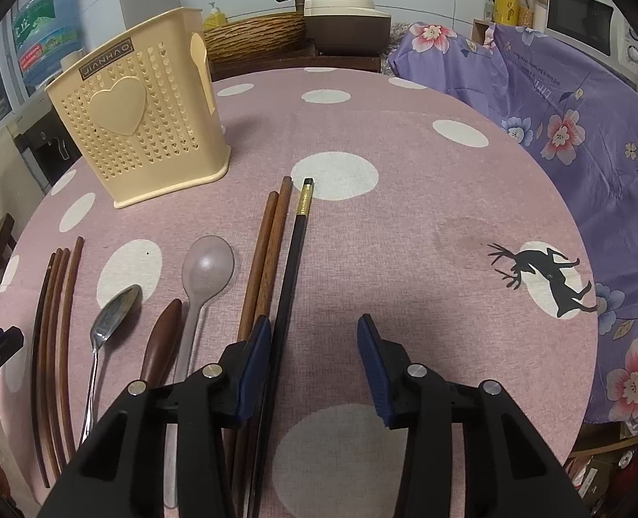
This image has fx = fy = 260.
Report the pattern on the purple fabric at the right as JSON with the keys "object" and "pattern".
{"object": "purple fabric", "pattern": "floral"}

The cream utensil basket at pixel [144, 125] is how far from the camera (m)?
0.155 m.

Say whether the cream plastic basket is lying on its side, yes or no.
No, it's upright.

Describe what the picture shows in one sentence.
A black gripper with blue-tipped jaws is over a round table with a pink cloth, where spoons, chopsticks and a cream plastic basket are laid out.

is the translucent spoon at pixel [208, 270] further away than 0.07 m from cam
Yes.

